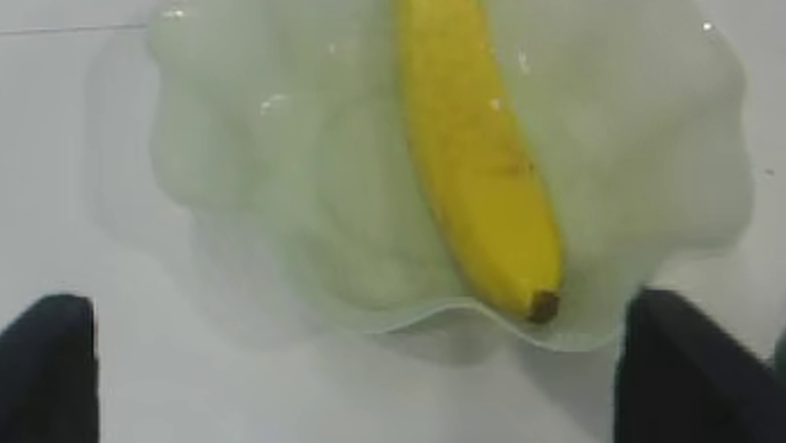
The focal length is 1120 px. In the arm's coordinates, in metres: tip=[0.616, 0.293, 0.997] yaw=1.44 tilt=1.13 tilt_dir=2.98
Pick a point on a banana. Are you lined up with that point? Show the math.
Banana: at (469, 90)
Going straight down, the gripper lands: below the picture
Gap right in the picture ≈ 0.060 m
Gap up in the picture ≈ 0.230 m
Picture right, in the arm's axes = (cos(yaw), sin(yaw)) = (cos(1.44), sin(1.44)) = (0.130, 0.991)
Picture up, in the arm's axes = (-sin(yaw), cos(yaw)) = (-0.991, 0.130)
Move = gap right · picture right + gap up · picture up = 0.060 · (0.130, 0.991) + 0.230 · (-0.991, 0.130) = (-0.220, 0.089) m
New position = tip + move = (0.616, 0.293) + (-0.220, 0.089) = (0.396, 0.382) m
Distance to move = √((-0.220)² + 0.089²) = 0.237 m
Lined up (within 0.02 m)? 0.237 ≥ 0.02, so no
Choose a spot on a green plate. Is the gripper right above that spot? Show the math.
Green plate: at (659, 90)
Going straight down, the gripper lands: below the picture
Gap right in the picture ≈ 0.132 m
Gap up in the picture ≈ 0.234 m
Picture right, in the arm's axes = (cos(yaw), sin(yaw)) = (cos(1.44), sin(1.44)) = (0.130, 0.991)
Picture up, in the arm's axes = (-sin(yaw), cos(yaw)) = (-0.991, 0.130)
Move = gap right · picture right + gap up · picture up = 0.132 · (0.130, 0.991) + 0.234 · (-0.991, 0.130) = (-0.215, 0.161) m
New position = tip + move = (0.616, 0.293) + (-0.215, 0.161) = (0.401, 0.454) m
Distance to move = √((-0.215)² + 0.161²) = 0.269 m
Lined up (within 0.02 m)? 0.269 ≥ 0.02, so no
